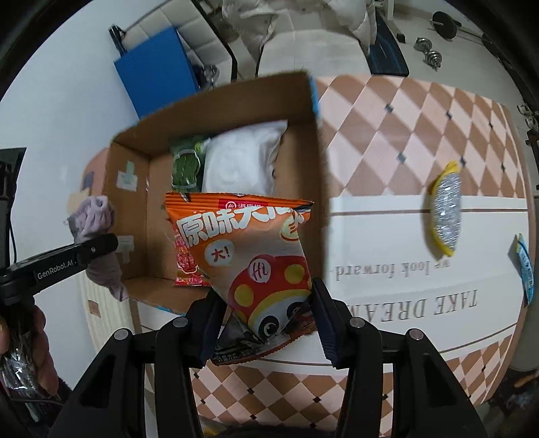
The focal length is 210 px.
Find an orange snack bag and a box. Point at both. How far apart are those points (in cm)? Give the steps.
Orange snack bag: at (242, 241), depth ≈ 9.4 cm
Box: at (135, 178), depth ≈ 32.1 cm
Difference across the image ≈ 26.0 cm
Depth difference = 32.1 - 9.4 = 22.7 cm
Distance = √(difference across the image² + depth difference²) = √(26.0² + 22.7²) = 34.5 cm
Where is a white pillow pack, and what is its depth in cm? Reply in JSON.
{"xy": [240, 157], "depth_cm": 23.2}
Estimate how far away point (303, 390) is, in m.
0.264
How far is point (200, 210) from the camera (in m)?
0.094
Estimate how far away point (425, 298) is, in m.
0.220
